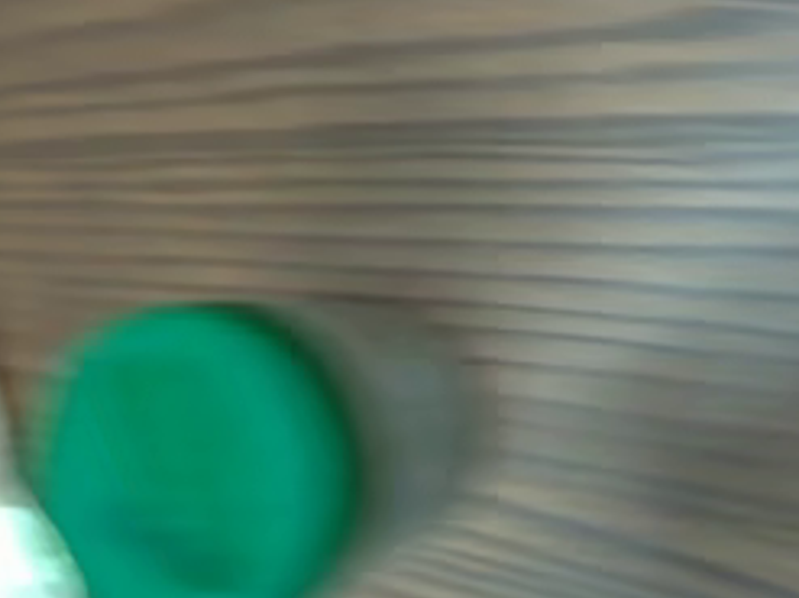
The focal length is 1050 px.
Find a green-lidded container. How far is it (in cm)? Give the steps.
Position in the image: (257, 425)
Edge pixels: (184, 304), (328, 590)
Span in pixels = √((328 − 184)² + (590 − 304)²) = 320 px
True span ≈ 5.9 cm
Depth = focal length × true span ÷ span in pixels = 1050 × 5.9 ÷ 320 = 19.4 cm
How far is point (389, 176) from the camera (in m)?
0.27
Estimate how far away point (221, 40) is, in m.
0.29
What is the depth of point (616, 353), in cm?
25.4
